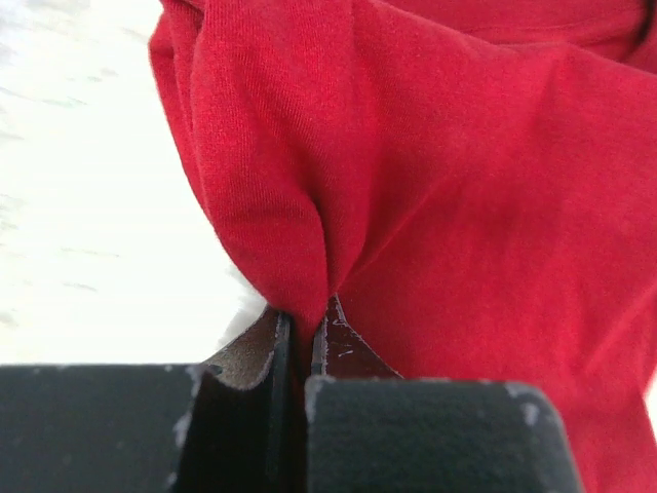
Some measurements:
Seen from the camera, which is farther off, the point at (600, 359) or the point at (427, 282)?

the point at (600, 359)

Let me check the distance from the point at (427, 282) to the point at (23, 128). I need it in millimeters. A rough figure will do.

174 mm

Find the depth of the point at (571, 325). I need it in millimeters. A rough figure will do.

173 mm

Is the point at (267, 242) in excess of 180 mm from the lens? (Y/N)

N

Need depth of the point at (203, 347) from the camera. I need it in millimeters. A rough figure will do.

181 mm

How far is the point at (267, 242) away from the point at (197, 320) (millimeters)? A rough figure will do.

82 mm

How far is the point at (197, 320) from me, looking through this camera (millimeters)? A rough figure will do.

179 mm

